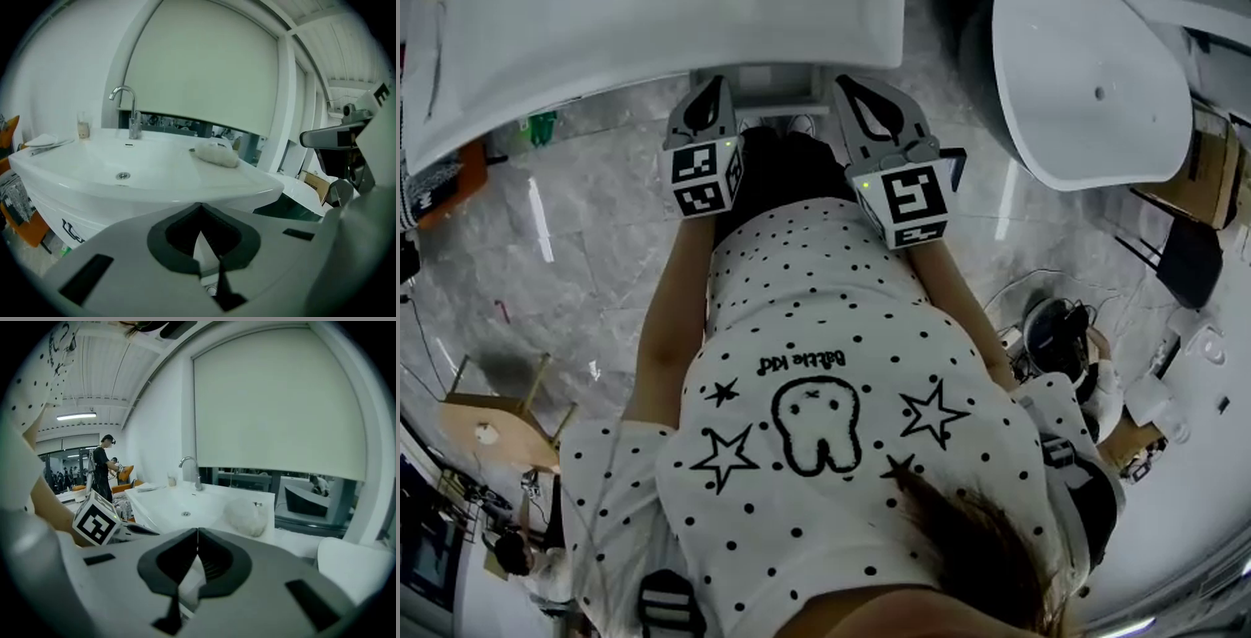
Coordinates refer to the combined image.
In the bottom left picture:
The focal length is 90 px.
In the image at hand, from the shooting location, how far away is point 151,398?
1.25m

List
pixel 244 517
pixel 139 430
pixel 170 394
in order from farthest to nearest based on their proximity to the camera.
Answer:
pixel 139 430 → pixel 170 394 → pixel 244 517

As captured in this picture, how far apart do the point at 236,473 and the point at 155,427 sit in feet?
4.38

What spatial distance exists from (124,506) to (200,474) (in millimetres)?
1014

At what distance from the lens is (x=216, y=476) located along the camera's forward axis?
1.35 m

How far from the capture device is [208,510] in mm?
461

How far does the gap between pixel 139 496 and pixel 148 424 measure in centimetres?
129.8

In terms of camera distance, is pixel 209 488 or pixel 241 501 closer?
pixel 241 501

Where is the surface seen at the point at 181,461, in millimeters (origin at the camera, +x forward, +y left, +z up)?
(614, 111, 111)

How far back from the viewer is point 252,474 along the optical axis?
45.31 inches

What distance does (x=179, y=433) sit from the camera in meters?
0.84

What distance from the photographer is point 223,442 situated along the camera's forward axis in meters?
0.76

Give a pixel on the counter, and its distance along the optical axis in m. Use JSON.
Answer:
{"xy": [186, 504], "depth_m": 0.548}

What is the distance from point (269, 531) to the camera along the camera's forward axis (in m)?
0.23

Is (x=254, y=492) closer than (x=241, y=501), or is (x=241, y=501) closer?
(x=241, y=501)

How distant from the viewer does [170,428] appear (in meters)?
0.93

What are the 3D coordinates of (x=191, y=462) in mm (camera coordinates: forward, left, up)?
(962, 63, 160)

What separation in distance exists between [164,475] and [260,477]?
1195 mm
